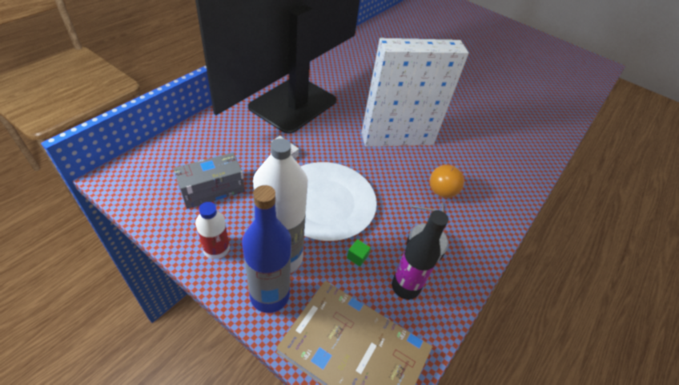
Which one is closer up, the box at (x=210, y=180) or the book at (x=351, y=343)? Tell me briefly.
The book, I think.
How far is the monitor at (x=271, y=53) from where the picture was taken? Tell me briefly.
0.96 metres.
From the camera's point of view, which is nearer: the point at (x=380, y=62) or the point at (x=304, y=79)? Tell me briefly.
Should be the point at (x=380, y=62).
Using depth, how far is the book at (x=351, y=343) from the point at (x=265, y=240)? Tell me briefly.
I'd say 0.26 metres.
At what distance from the camera does the point at (x=10, y=367) appear? Tell me briefly.
Around 1.34 metres.
is the point at (x=213, y=200) closer than 0.4 metres to the camera
Reply YES or NO.
NO
distance from camera to the block at (x=358, y=253)? Tell me briefly.
Close to 0.82 metres.
Tell me if the point at (x=6, y=247) is farther away than the point at (x=265, y=240). Reply YES or NO.
YES
